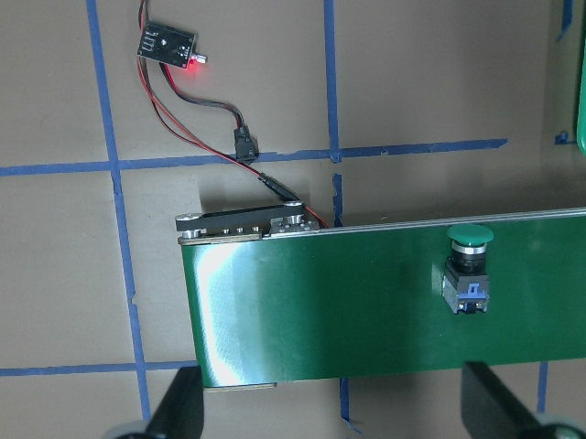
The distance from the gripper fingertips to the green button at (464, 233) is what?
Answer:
Approx. 27.3 cm
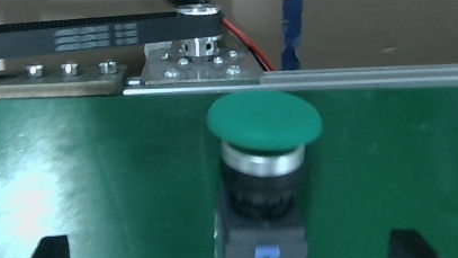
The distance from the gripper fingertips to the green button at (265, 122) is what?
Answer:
Approx. 4.9 cm
